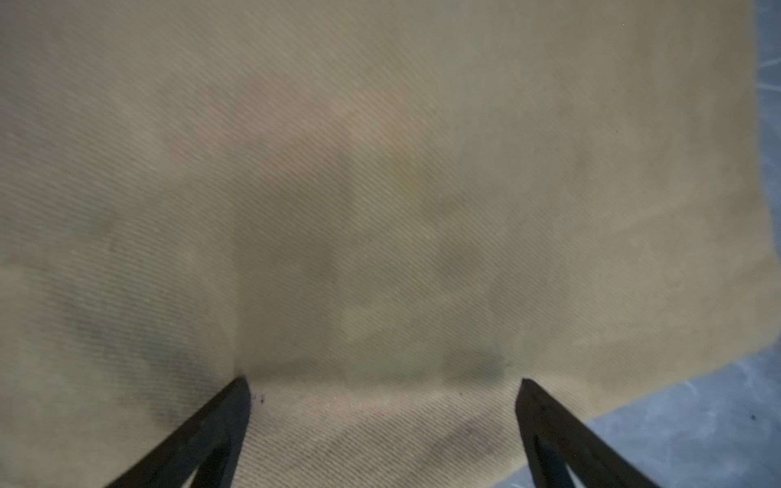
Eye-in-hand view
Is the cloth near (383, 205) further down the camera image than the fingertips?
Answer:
no
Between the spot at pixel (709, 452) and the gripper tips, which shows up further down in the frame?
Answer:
the spot at pixel (709, 452)
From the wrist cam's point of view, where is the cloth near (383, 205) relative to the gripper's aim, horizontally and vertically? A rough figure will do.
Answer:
0 centimetres to the left, 6 centimetres up
